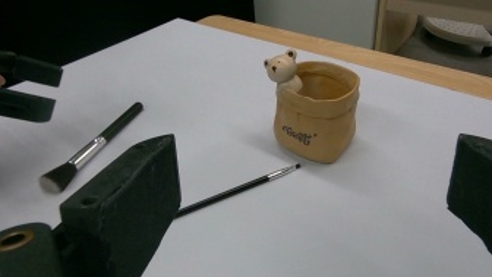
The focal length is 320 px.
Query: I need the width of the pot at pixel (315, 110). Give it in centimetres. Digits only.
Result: 7.4
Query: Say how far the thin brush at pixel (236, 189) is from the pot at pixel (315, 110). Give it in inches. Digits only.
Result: 4.0
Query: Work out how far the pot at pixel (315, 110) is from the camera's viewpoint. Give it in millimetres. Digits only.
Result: 276
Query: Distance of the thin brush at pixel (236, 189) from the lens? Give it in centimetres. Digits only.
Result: 29.4
